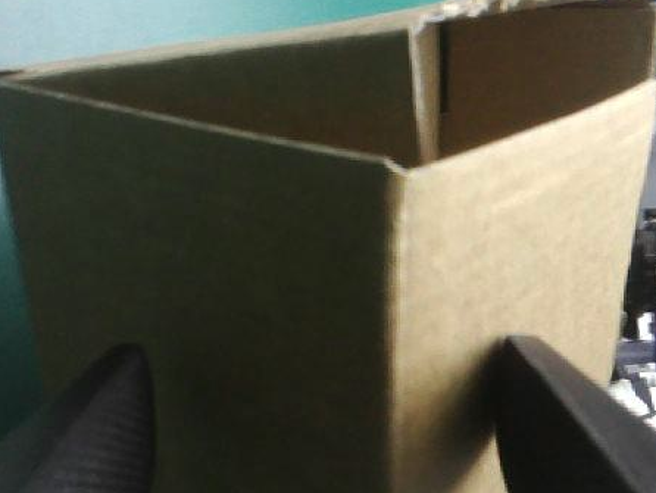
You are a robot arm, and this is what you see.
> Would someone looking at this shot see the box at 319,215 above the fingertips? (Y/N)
Y
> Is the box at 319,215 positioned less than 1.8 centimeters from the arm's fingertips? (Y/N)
N
